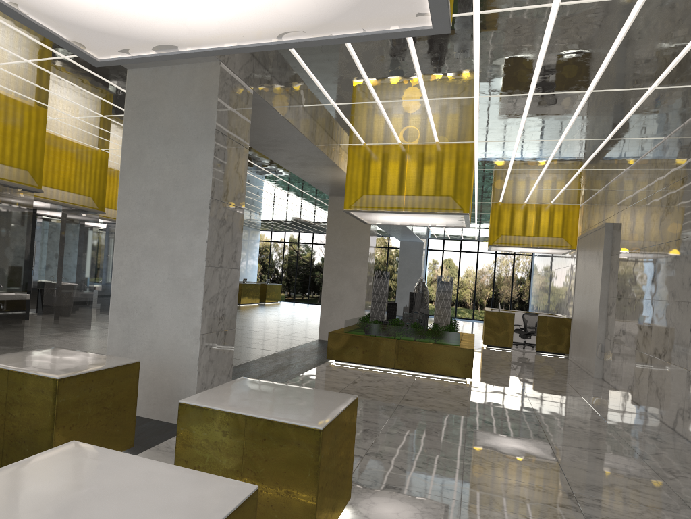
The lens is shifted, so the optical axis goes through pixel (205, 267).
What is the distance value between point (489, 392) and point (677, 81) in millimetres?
7133

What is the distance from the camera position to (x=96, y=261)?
27405 mm

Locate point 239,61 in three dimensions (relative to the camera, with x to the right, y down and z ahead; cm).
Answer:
(54, -324, 902)

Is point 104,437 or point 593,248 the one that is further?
point 593,248

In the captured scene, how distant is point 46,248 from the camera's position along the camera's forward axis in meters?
22.4

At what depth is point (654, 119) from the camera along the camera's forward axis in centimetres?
1122

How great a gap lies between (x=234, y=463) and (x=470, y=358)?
11.4 meters

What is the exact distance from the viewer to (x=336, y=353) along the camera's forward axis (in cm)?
1573

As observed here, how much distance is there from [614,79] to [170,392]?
8737 millimetres

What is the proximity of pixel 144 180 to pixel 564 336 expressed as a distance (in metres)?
20.4

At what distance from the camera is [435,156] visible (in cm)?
1449

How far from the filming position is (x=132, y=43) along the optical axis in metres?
4.79

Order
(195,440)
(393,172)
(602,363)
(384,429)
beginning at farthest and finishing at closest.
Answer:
(602,363) → (393,172) → (384,429) → (195,440)

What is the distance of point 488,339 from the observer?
2339cm

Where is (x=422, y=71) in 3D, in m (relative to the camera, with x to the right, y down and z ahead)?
(3.65, -3.30, 9.68)

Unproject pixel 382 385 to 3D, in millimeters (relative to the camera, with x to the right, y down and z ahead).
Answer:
(3996, 2644, 13005)

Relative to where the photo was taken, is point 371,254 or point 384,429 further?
point 371,254

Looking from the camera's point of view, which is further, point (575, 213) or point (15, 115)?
point (575, 213)

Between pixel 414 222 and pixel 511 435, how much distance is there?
8.76 m

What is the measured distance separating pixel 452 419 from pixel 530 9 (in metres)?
6.64

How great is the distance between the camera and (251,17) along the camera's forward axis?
413 centimetres

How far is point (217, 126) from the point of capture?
8.47 m

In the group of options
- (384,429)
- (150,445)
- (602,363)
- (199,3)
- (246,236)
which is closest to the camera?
(199,3)
